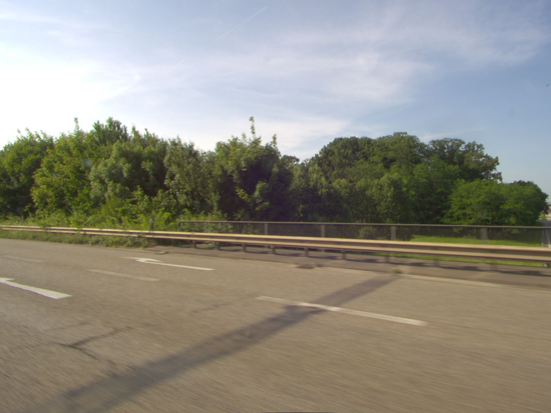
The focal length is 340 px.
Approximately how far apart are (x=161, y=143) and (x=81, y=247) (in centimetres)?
1031

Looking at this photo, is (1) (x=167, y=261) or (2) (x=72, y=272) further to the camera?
(1) (x=167, y=261)

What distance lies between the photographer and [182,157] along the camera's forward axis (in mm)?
20148

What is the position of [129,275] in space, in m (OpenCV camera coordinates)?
(-3.57, 1.64, 8.52)

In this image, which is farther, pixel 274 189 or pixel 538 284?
pixel 274 189

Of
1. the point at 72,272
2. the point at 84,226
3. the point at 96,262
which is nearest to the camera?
the point at 72,272

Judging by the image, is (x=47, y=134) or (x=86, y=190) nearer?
(x=86, y=190)

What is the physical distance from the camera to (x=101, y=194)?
22.0 meters

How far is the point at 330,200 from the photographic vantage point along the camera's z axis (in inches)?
1583

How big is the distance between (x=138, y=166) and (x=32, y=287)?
16166 millimetres

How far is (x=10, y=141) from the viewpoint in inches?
1211

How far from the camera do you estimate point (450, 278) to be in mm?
7685

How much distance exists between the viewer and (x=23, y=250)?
14585 mm

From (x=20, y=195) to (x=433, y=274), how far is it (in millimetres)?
33033

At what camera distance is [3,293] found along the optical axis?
678 cm

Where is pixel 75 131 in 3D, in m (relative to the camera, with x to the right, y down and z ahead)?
(-16.28, -5.87, 28.87)

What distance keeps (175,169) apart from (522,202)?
81135 millimetres

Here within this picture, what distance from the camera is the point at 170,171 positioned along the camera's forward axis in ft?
74.6

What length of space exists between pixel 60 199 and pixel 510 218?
86.7 meters

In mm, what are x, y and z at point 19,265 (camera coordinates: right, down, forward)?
(-7487, 1676, 10396)

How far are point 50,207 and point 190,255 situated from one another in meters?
18.8

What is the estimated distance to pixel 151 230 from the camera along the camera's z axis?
50.0 feet

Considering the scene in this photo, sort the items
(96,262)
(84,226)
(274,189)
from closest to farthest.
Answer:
(96,262) < (274,189) < (84,226)
